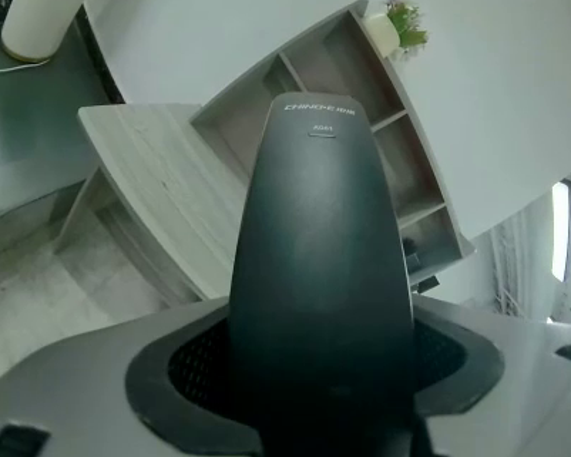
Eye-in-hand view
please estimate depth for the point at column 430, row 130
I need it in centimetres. 56.8 centimetres
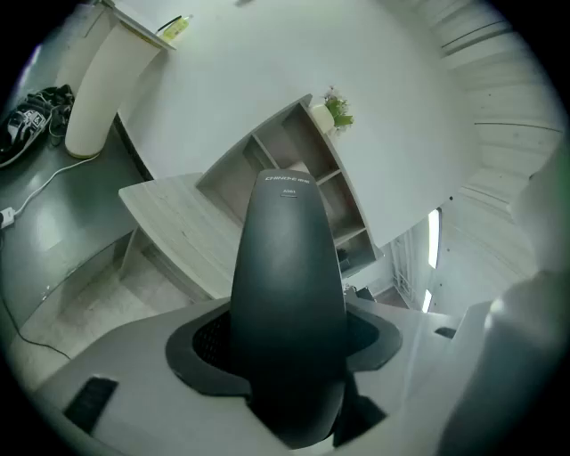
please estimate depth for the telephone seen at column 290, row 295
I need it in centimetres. 7.7 centimetres
